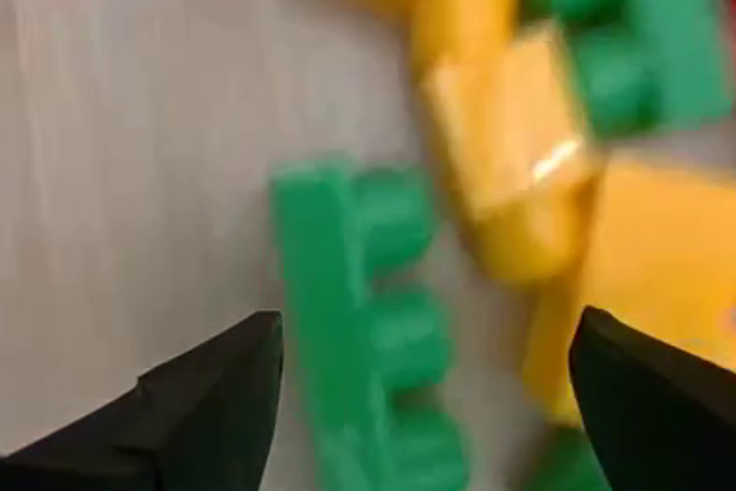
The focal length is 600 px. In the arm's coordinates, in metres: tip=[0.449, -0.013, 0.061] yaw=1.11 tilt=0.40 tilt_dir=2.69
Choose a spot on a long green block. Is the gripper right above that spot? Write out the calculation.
Long green block: at (374, 378)
Spot straight below the gripper: (415, 308)
Gap right in the picture: about -0.010 m
Gap up in the picture: about -0.018 m
Picture right, in the arm's axes = (cos(yaw), sin(yaw)) = (cos(1.11), sin(1.11)) = (0.445, 0.896)
Picture up, in the arm's axes = (-sin(yaw), cos(yaw)) = (-0.896, 0.445)
Move = gap right * picture right + gap up * picture up = -0.010 * (0.445, 0.896) + (-0.018) * (-0.896, 0.445) = (0.012, -0.017) m
Target = tip + move = (0.449, -0.013) + (0.012, -0.017) = (0.461, -0.030) m
Distance to move = sqrt(0.012^2 + (-0.017)^2) = 0.021 m
Lined up (within 0.02 m)? 0.021 >= 0.02, so no
